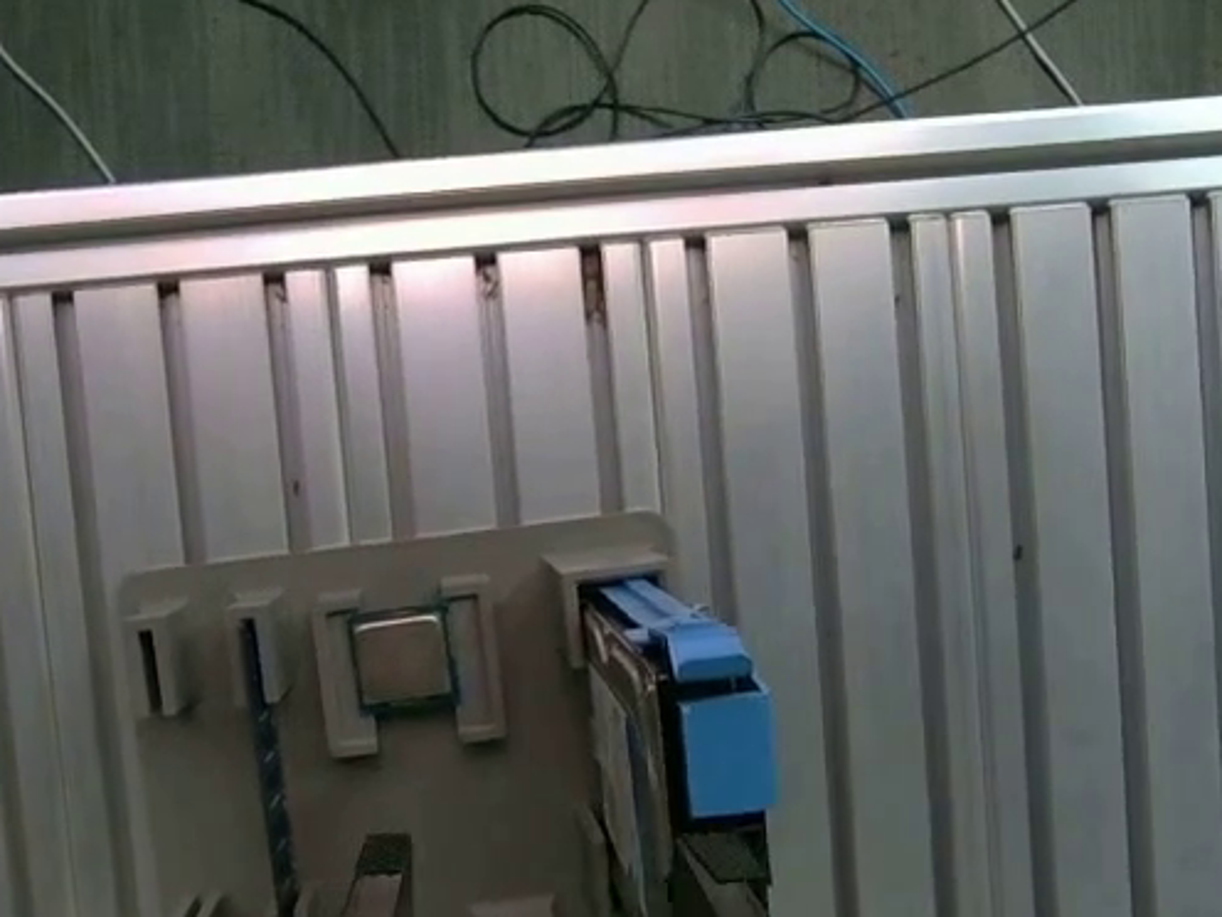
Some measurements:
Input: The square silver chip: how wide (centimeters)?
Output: 3.3 cm
